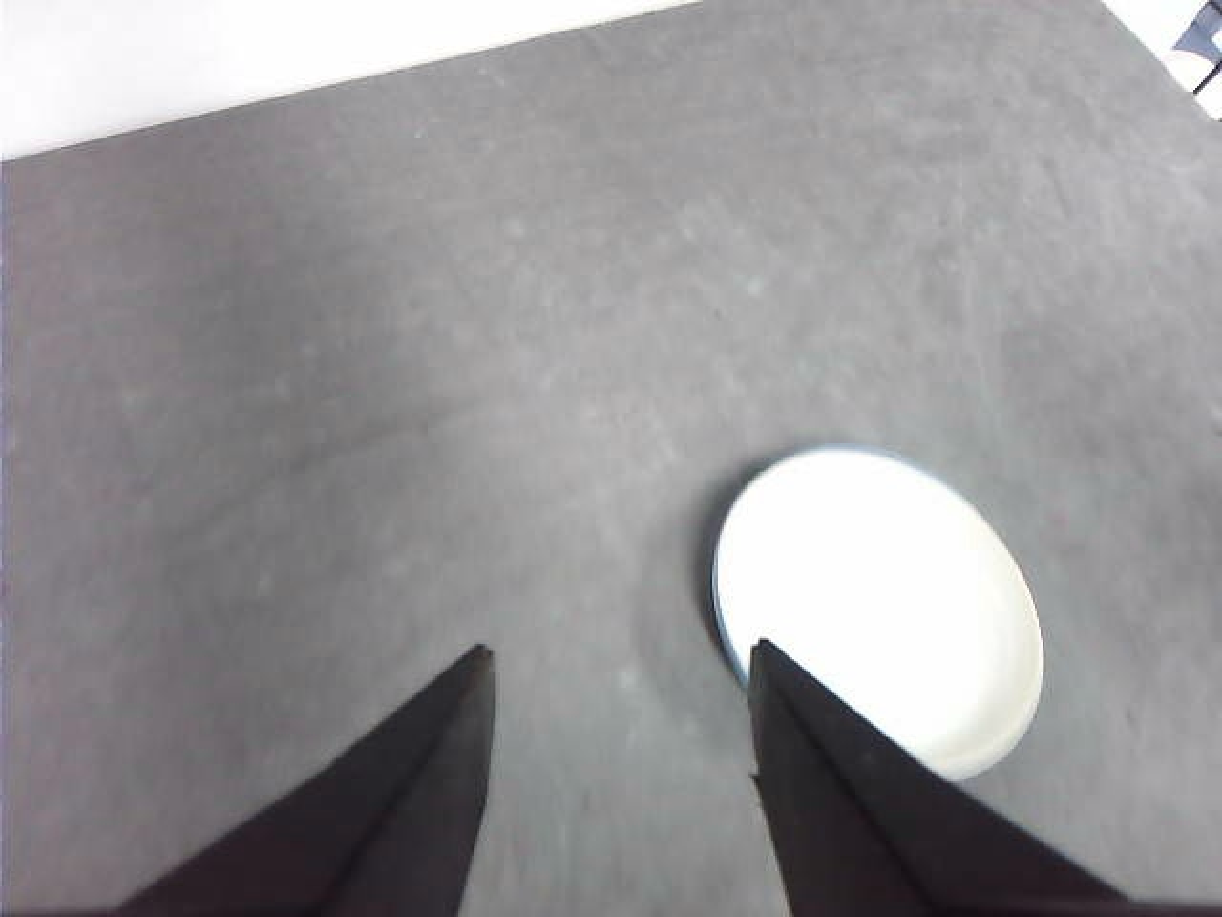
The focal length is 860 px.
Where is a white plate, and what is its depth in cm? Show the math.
Position in the image: (854, 562)
Endpoints: (724, 522), (1042, 676)
Size in the image = √((1042 − 724)² + (676 − 522)²) = 353 px
Physical size ≈ 20.6 cm
Distance = focal length × physical size ÷ size in the image = 860 × 20.6 ÷ 353 = 50.2 cm
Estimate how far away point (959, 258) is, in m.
0.695
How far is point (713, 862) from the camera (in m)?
0.459
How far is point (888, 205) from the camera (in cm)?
70.7
